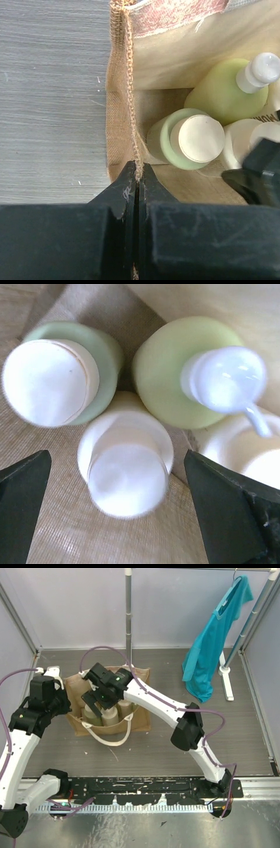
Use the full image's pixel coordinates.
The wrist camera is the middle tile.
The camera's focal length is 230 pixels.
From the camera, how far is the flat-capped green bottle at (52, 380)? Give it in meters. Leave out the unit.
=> 0.116
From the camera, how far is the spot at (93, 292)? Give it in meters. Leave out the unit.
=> 0.232
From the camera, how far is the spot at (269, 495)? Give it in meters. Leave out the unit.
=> 0.080
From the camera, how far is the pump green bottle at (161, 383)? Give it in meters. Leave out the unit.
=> 0.152
